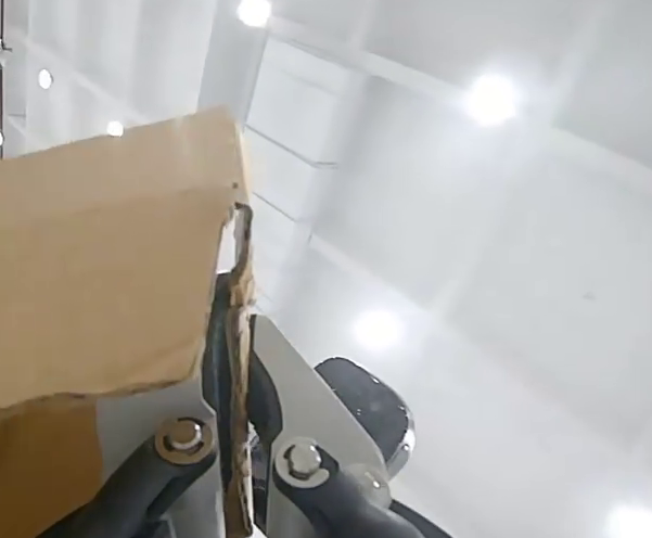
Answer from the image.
Q: What depth would a depth sensor at the camera report for the spot at pixel (534, 152)? Answer in meters.
A: 4.3
Q: The spot at pixel (178, 55) closer than the spot at pixel (592, 97)?
A: no
Q: distance from camera to the spot at pixel (604, 145)? Answer in meters.
A: 4.1
Q: how far between the spot at pixel (592, 97) and the spot at pixel (178, 55)
Answer in meters.
A: 3.8
Q: How far does the camera sit from the spot at pixel (496, 103)? Answer in meters.
A: 4.4
Q: How far does the spot at pixel (630, 529) sit from the spot at pixel (496, 103)? Answer in meters.
A: 3.5
